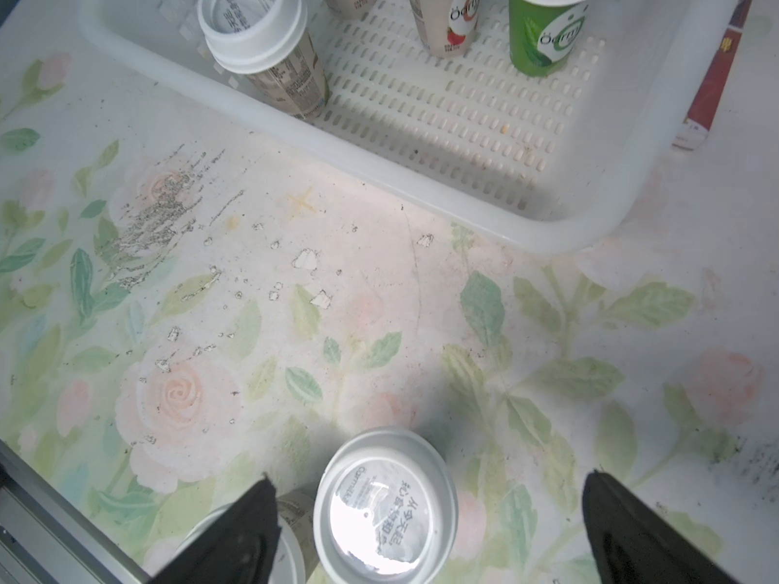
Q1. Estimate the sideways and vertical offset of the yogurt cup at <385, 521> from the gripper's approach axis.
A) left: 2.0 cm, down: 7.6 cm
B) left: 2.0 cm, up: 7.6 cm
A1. A

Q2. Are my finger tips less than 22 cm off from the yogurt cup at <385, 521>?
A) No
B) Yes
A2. B

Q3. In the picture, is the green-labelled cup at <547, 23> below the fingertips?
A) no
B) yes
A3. A

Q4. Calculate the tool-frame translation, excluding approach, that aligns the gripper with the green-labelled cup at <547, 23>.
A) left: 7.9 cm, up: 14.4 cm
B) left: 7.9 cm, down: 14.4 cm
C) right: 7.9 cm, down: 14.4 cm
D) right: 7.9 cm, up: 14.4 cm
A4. D

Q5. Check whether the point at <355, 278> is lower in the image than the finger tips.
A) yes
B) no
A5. B

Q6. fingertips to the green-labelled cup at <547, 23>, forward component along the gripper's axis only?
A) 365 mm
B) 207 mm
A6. B

